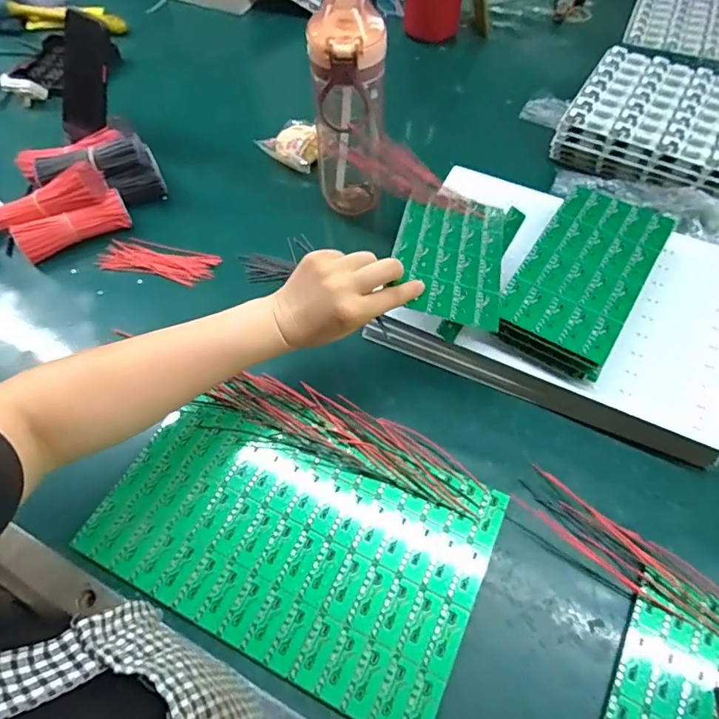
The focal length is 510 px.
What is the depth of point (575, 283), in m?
0.461
